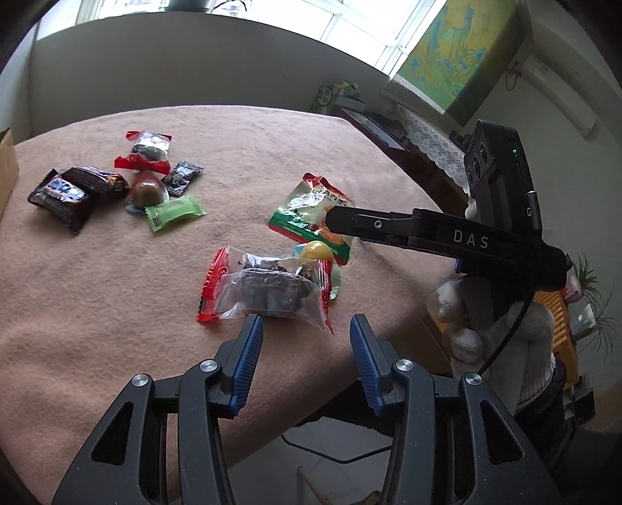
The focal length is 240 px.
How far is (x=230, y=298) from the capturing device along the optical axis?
0.134m

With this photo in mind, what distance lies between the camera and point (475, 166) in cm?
13.9

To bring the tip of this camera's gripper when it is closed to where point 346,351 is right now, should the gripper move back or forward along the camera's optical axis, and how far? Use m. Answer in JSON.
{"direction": "forward", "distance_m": 0.024}

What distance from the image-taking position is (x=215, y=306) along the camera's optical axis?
0.436 feet

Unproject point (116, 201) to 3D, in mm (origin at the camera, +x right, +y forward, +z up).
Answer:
(-160, 150, 48)

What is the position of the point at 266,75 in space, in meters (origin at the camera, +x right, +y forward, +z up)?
(-0.143, 0.664, 0.653)

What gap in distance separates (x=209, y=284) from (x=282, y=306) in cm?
4.8

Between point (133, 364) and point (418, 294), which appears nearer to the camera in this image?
point (133, 364)

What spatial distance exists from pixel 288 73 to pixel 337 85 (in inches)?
8.22

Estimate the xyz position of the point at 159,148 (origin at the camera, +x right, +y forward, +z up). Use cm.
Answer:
(-13.0, 16.6, 9.7)

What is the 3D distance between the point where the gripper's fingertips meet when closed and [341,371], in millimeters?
50

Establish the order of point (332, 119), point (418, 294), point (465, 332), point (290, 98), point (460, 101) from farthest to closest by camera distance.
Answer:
point (460, 101)
point (290, 98)
point (332, 119)
point (418, 294)
point (465, 332)

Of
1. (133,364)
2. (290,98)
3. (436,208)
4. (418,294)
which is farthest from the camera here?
(290,98)

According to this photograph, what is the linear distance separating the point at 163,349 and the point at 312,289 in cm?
9.7

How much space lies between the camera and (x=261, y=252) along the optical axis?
17.9 cm

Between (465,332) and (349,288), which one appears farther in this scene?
(349,288)

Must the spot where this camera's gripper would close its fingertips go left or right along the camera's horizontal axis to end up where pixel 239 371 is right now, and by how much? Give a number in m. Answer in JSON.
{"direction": "left", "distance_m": 0.024}

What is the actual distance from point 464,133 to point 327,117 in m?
2.116

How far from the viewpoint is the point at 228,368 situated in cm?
7.7

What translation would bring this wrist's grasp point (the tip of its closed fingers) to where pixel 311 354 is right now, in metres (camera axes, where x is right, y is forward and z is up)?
(0.003, 0.013, -0.026)

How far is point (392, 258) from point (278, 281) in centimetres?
14.5

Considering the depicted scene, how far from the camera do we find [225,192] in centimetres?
20.3

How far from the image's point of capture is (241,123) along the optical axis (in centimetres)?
30.4

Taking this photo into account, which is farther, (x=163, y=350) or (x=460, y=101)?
(x=460, y=101)

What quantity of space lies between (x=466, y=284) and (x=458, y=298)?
1.1 centimetres

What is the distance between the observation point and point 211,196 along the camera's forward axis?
7.63 inches

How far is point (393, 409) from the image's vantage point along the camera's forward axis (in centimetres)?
6.3
